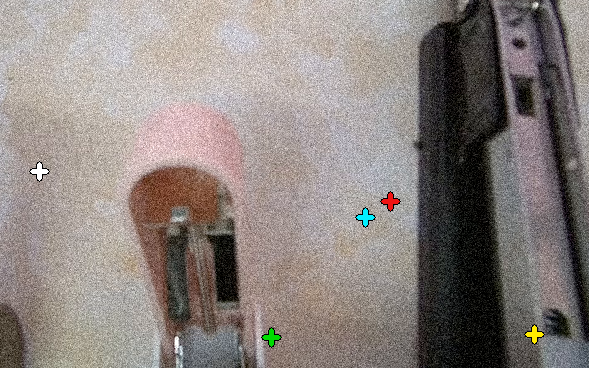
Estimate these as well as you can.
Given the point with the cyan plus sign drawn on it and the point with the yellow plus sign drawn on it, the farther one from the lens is the point with the cyan plus sign drawn on it.
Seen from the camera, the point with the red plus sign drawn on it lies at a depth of 0.141 m.
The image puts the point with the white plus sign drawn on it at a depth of 0.132 m.
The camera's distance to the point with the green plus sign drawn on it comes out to 0.125 m.
